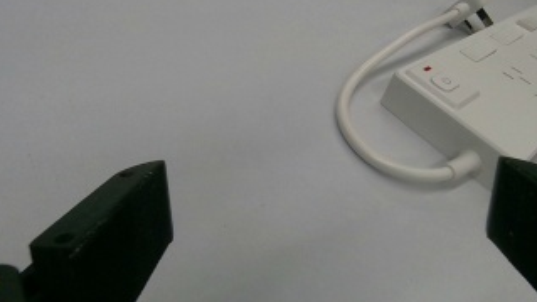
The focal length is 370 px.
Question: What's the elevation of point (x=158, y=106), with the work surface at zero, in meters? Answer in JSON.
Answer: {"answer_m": 0.000}

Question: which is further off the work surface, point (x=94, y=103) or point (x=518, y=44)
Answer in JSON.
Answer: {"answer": "point (x=518, y=44)"}

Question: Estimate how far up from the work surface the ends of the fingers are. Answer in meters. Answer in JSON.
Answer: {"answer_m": 0.055}

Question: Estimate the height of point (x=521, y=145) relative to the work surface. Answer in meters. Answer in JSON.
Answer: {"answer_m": 0.024}

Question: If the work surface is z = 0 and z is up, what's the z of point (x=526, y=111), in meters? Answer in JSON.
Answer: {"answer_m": 0.024}

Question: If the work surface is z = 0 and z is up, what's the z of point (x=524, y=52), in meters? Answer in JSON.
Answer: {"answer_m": 0.025}

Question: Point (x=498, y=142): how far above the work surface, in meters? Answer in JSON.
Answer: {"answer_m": 0.024}

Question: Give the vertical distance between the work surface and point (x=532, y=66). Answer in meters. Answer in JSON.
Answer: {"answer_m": 0.025}

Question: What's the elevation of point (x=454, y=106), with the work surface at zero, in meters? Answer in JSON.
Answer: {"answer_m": 0.025}

